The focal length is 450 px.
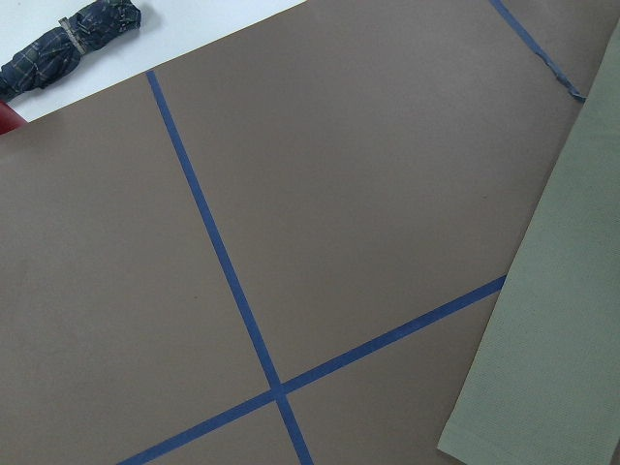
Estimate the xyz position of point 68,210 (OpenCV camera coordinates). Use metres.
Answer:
(-0.260, -0.026, 0.484)

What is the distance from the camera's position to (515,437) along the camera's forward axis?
36.9cm

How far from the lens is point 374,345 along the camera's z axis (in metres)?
0.405

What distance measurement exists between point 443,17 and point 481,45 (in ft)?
0.188

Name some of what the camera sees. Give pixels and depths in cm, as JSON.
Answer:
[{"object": "folded umbrella", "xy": [73, 47], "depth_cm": 65.3}]

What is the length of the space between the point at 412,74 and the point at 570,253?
0.248 metres

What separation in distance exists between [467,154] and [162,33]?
1.632 ft

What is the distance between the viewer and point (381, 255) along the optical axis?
433 mm

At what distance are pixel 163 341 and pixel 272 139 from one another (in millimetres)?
235

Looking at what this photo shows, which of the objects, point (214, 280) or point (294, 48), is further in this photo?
point (294, 48)

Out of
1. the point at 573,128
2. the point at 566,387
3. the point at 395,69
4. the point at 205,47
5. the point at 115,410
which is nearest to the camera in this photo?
the point at 566,387

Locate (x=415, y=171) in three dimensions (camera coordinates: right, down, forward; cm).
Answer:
(10.6, -6.4, 45.9)

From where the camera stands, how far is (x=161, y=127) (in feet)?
1.668

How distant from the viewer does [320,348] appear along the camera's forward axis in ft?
1.342

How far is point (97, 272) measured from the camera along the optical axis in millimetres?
456

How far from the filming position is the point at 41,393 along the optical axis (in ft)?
1.378

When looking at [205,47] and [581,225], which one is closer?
[581,225]

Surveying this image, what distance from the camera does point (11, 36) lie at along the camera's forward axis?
69.5 centimetres
